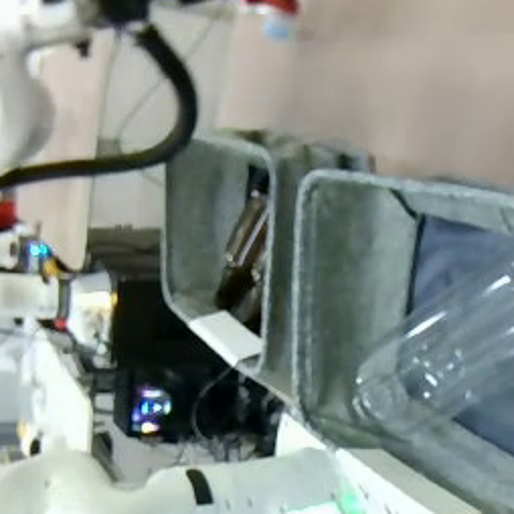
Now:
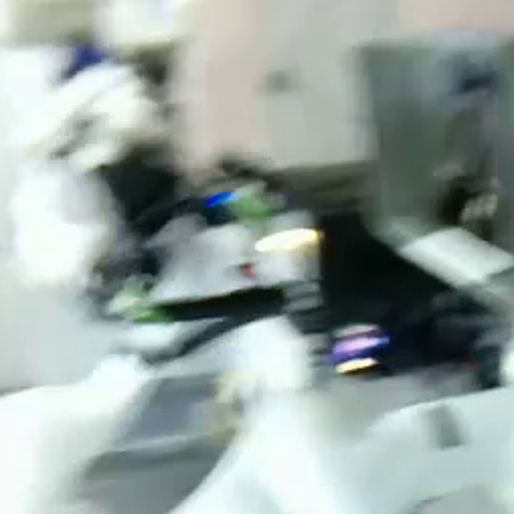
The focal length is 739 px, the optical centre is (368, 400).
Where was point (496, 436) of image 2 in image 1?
[256, 500]
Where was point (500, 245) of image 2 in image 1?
[255, 332]
